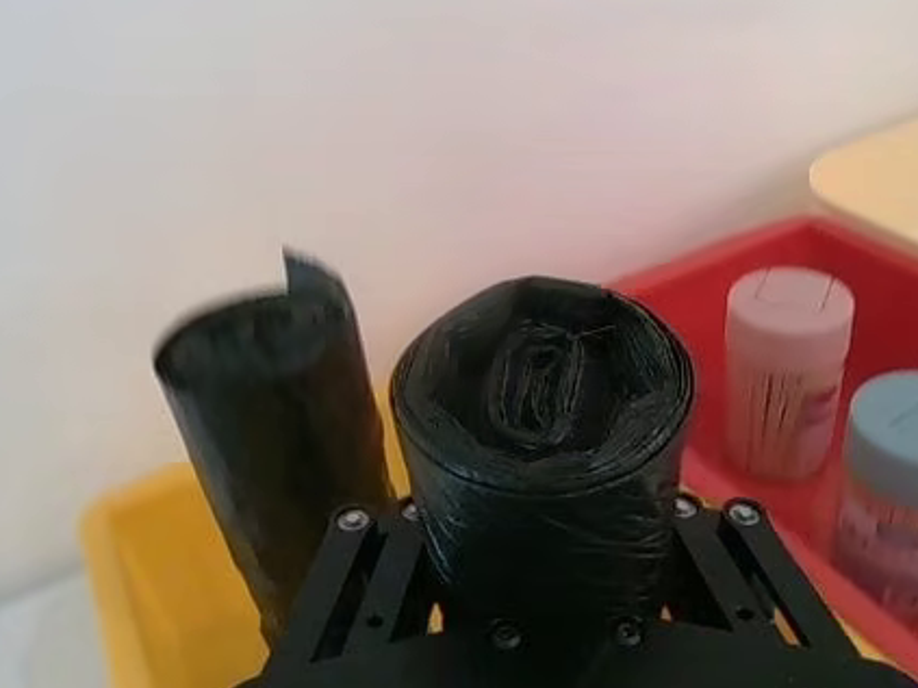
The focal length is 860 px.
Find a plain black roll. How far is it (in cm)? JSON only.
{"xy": [543, 396], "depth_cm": 12.1}
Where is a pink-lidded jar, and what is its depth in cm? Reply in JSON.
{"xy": [788, 320], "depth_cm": 33.6}
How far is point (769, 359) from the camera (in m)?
0.343
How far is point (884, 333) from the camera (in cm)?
43.2
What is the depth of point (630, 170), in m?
0.446
